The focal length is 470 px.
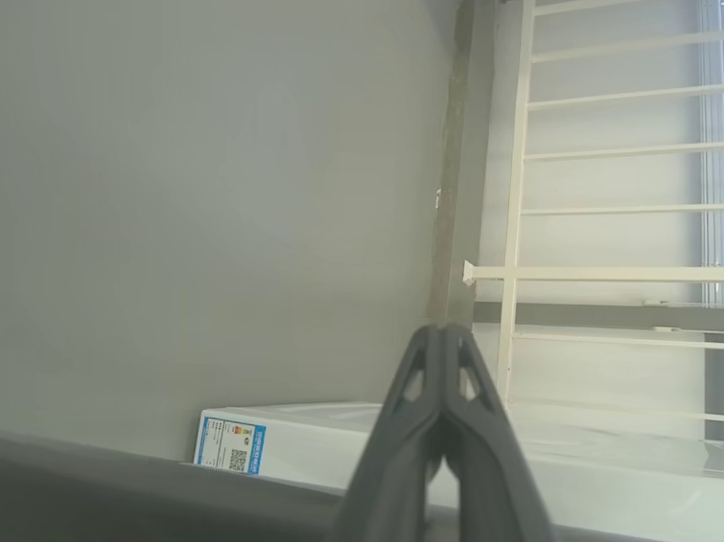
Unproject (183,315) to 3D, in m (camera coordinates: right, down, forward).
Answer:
(-0.232, 0.059, 0.680)

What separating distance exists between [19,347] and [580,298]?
1.036 m

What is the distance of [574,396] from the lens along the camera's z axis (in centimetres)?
108.4

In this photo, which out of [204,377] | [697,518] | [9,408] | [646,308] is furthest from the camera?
[646,308]

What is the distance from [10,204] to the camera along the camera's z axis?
51.0cm

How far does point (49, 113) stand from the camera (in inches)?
21.09

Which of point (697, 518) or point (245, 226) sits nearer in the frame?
point (697, 518)

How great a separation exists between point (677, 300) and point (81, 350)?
43.58 inches

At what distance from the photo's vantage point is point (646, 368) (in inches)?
39.76

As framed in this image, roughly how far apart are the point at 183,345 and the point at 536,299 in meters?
0.813

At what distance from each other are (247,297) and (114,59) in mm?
357

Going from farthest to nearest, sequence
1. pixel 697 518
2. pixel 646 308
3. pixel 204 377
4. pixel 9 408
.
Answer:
pixel 646 308
pixel 204 377
pixel 9 408
pixel 697 518

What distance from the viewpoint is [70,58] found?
55.0cm

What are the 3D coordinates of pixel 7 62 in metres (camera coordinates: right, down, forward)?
(-0.340, -0.202, 0.502)

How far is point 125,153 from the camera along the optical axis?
606mm

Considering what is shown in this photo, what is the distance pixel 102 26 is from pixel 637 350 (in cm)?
114.2

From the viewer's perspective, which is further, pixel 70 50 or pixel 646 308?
pixel 646 308

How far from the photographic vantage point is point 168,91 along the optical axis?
650 millimetres

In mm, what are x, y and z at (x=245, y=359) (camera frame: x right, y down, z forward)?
(-173, 135, 764)

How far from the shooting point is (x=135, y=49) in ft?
1.999

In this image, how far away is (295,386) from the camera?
0.859 meters

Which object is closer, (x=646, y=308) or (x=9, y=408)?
(x=9, y=408)
